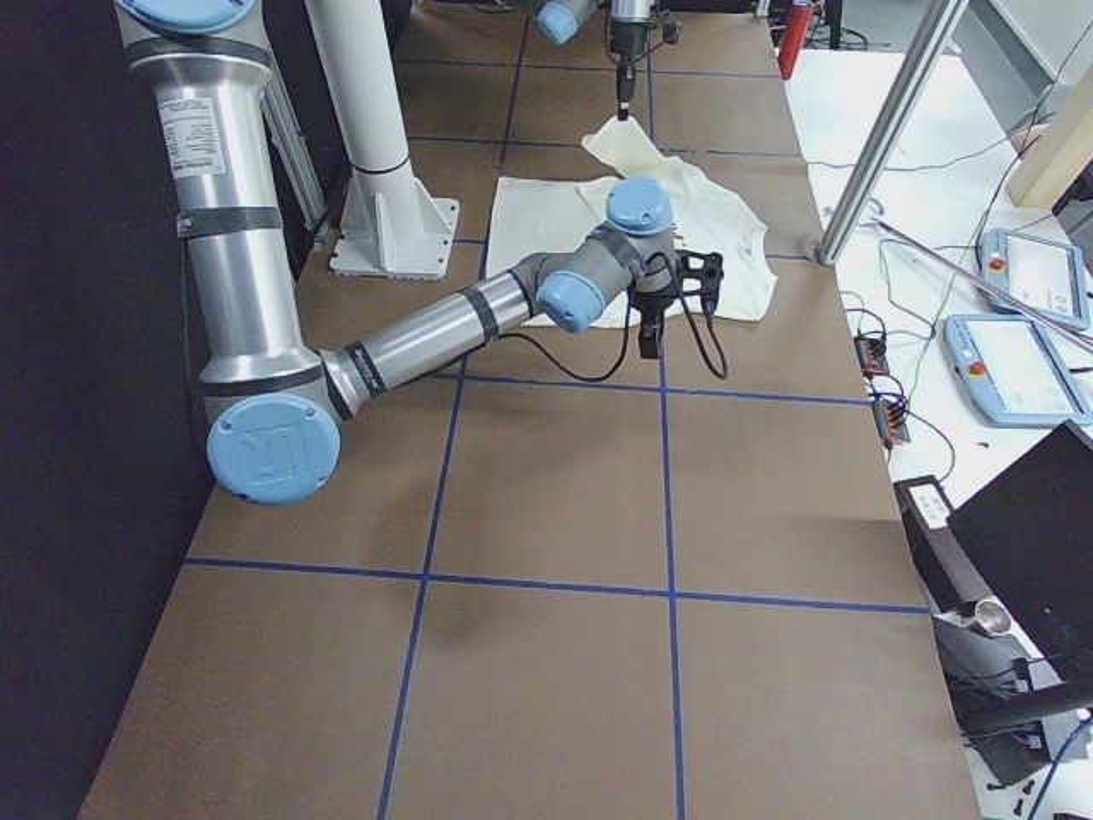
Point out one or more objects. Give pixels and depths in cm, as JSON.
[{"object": "aluminium frame post", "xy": [940, 26], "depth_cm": 101.4}, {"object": "white power strip box", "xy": [928, 499], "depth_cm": 113.9}, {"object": "wooden board", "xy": [1059, 152], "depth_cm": 159.4}, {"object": "black monitor", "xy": [1030, 528], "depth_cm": 86.2}, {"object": "red fire extinguisher", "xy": [798, 24], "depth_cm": 196.2}]
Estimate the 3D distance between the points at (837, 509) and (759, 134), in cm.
113.1
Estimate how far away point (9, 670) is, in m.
0.755
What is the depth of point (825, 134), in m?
1.923
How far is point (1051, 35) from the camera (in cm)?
335.4
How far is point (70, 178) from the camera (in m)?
0.790
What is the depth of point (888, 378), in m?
1.364
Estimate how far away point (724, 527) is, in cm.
106.7
